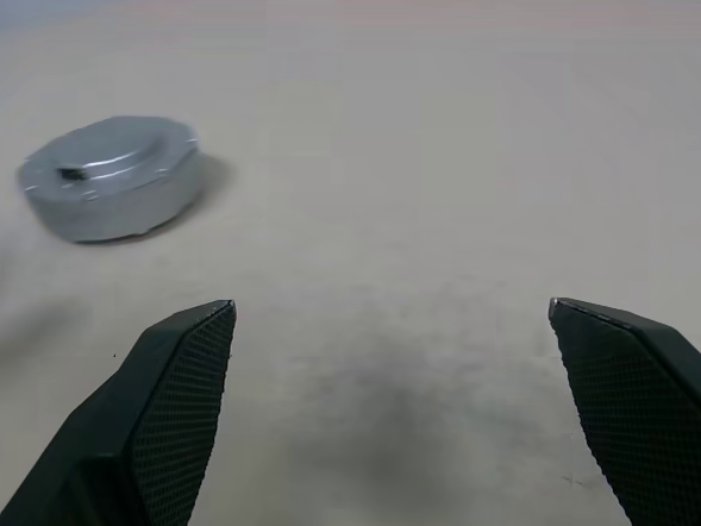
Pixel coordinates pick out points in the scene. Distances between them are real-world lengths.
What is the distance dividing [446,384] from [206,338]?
0.099 m

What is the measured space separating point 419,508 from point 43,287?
181mm

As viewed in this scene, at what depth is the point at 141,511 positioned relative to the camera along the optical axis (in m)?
0.060

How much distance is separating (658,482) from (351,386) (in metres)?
0.101

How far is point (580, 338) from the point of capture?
0.093 metres

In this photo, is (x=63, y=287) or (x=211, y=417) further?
(x=63, y=287)

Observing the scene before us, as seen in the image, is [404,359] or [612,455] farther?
[404,359]

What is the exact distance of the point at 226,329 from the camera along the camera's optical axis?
98 mm

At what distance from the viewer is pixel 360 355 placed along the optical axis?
0.170 meters

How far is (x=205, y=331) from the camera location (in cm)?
8.5

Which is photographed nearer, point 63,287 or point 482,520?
point 482,520

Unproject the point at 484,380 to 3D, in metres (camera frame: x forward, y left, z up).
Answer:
(0.161, -0.046, -0.040)

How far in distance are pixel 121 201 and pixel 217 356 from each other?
15.6cm

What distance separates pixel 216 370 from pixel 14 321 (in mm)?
149

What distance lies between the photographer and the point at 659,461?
0.230ft

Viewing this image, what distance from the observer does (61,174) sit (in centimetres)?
21.7

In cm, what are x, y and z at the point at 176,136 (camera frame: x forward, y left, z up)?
(24.2, 9.1, 6.6)

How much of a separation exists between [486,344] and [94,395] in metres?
0.138

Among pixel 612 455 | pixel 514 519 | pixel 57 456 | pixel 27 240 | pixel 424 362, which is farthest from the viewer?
pixel 27 240

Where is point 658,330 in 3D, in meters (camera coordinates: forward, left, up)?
(0.077, -0.050, -0.011)

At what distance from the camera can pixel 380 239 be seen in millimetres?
218

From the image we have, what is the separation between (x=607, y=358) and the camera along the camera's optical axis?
0.083 m

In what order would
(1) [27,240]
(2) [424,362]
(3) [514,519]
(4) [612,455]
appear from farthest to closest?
(1) [27,240] > (2) [424,362] > (3) [514,519] > (4) [612,455]
